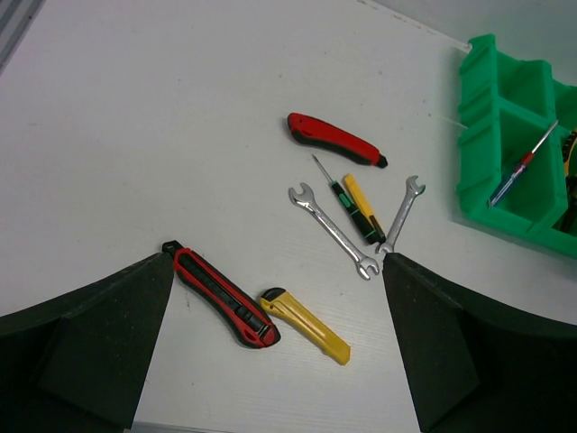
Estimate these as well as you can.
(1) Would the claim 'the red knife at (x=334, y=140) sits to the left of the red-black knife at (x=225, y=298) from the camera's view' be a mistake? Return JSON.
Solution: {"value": "yes"}
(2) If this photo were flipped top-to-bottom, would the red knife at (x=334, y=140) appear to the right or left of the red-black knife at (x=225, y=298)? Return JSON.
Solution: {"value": "right"}
